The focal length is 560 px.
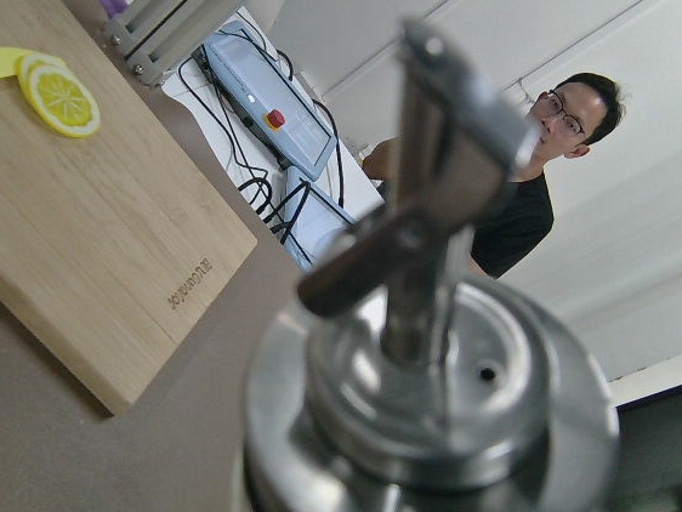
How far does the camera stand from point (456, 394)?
0.453 feet

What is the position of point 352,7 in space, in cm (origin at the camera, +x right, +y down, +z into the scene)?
(4.7, -100.7, 226.2)

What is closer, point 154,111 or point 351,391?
point 351,391

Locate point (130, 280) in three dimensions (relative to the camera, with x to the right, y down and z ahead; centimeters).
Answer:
(-14.7, 1.7, 39.0)

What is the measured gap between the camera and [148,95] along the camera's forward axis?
1.744 feet

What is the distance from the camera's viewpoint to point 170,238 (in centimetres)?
44.6

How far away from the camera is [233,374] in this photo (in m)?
0.45

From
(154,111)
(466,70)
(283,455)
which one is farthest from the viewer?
(154,111)

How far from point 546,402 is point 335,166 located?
3.283 ft

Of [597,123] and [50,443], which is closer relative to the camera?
[50,443]

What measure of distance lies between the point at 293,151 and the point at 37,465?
708 millimetres

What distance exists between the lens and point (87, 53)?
0.47 metres

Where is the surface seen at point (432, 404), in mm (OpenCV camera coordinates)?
(22, 36, 136)

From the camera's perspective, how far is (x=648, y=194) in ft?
7.57

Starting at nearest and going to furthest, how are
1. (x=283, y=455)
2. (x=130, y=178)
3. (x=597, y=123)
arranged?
(x=283, y=455), (x=130, y=178), (x=597, y=123)

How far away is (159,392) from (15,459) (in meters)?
0.11

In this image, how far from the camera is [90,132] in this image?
41.9cm

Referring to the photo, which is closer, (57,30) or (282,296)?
(57,30)

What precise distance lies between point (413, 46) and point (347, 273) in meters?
0.05

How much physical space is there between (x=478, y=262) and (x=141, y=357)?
1.32 metres

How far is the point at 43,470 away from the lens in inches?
11.73

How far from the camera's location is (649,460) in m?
0.68

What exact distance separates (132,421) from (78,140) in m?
0.21
